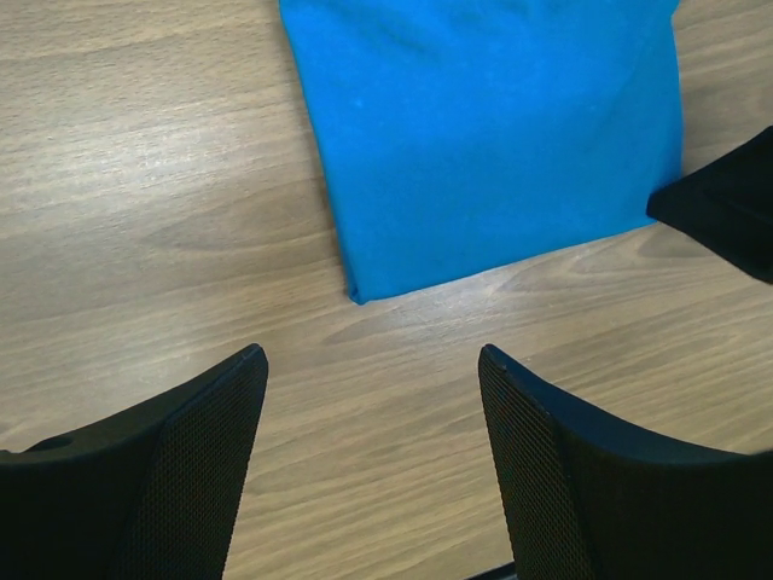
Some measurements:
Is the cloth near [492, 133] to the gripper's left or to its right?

right

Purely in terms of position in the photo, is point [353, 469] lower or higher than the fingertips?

lower

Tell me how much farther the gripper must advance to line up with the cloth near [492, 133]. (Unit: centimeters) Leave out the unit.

12.5

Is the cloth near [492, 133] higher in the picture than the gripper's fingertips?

yes

